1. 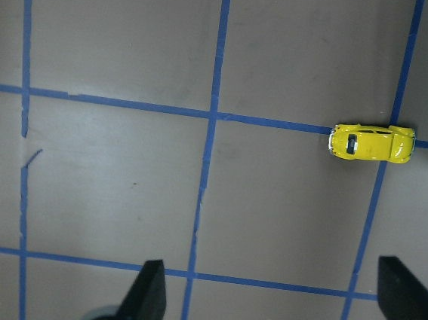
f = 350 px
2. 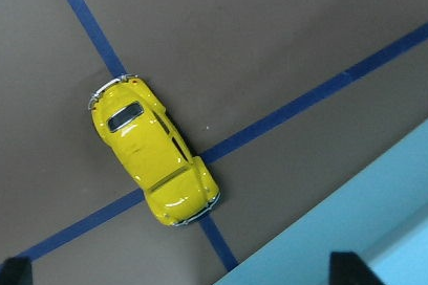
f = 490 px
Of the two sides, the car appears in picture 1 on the right.
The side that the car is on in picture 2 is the left.
